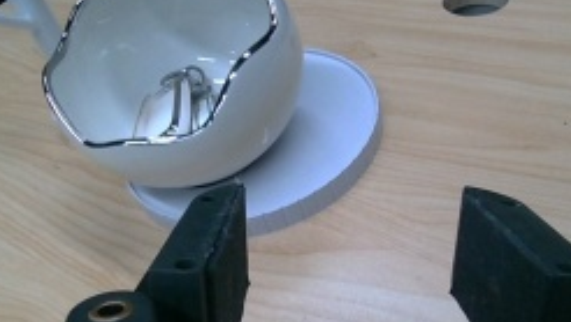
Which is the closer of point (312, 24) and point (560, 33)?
point (560, 33)

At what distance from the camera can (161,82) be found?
13.10 inches

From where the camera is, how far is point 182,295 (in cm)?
7.2

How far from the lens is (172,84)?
1.070ft

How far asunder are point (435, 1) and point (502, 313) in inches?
14.77

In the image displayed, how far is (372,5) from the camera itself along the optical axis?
43.2 cm

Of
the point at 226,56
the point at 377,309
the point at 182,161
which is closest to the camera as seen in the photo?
the point at 377,309

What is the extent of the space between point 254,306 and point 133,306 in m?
0.182

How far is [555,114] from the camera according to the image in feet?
0.952

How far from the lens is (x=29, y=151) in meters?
0.393

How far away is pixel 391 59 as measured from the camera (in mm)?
369

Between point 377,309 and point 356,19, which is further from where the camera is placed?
point 356,19

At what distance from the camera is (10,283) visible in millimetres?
295

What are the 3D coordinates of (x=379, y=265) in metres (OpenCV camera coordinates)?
(0.046, 0.051, 0.243)

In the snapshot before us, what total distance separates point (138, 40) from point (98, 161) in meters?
0.101

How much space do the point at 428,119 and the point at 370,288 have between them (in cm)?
12.6

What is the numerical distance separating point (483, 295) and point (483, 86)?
261mm

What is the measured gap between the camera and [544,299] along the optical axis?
0.228 ft

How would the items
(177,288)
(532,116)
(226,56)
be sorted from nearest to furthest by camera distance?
(177,288) < (532,116) < (226,56)

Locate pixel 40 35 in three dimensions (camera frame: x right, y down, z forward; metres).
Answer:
(-0.162, -0.082, 0.351)

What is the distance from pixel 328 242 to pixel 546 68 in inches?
7.38

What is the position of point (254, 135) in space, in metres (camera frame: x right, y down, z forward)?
(-0.015, -0.012, 0.256)

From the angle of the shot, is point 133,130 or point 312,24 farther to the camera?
point 312,24
